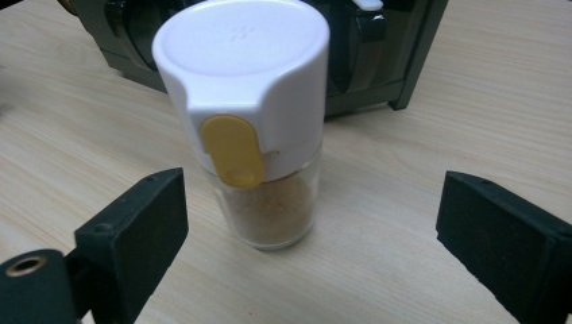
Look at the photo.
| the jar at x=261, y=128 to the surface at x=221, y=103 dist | 1.4 cm |
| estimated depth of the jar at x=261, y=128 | 8.6 cm |
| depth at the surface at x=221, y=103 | 8.0 cm |
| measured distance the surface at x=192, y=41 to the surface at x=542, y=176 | 25.0 cm |
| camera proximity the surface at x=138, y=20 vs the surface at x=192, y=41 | the surface at x=192, y=41 |
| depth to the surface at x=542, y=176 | 21.1 cm |
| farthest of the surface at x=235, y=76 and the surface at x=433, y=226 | the surface at x=433, y=226 |
